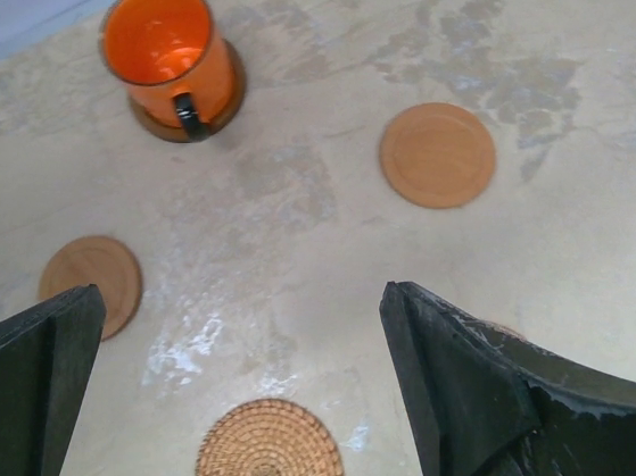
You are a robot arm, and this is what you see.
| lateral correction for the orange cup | Left |
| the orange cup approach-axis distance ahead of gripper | 31 cm |
